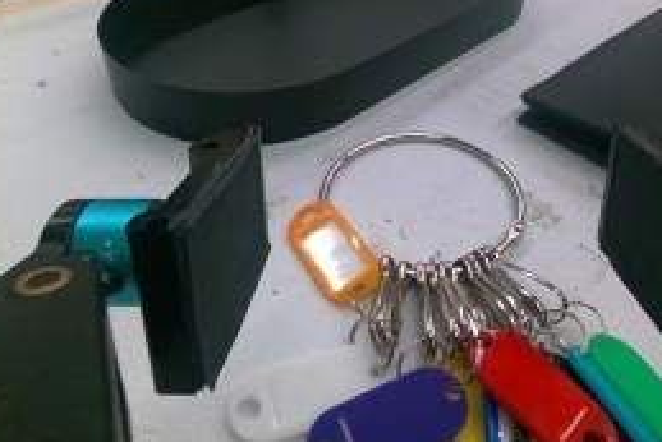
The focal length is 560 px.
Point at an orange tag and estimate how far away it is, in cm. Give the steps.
Location: (338, 259)
Edge pixels: (308, 269), (357, 237)
Size in pixels = √((357 - 308)² + (269 - 237)²) = 59 px
Actual size ≈ 2.2 cm
Depth = focal length · actual size / size in pixels = 560 · 2.2 / 59 = 20.9 cm
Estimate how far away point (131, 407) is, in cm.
16.5
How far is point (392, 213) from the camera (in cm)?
23.3
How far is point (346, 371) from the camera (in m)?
0.17
